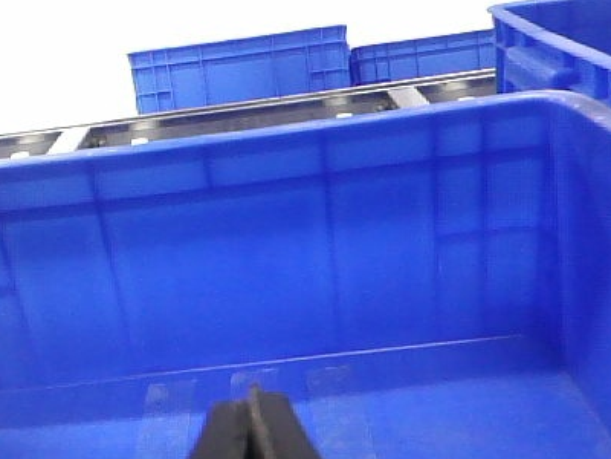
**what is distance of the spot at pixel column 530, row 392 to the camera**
Approximately 46.0 centimetres.

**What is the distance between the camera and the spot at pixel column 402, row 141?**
That's 45.4 centimetres.

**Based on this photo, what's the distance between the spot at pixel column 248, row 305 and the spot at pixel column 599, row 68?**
About 28.1 centimetres.

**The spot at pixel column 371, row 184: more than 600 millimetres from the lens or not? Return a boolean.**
False

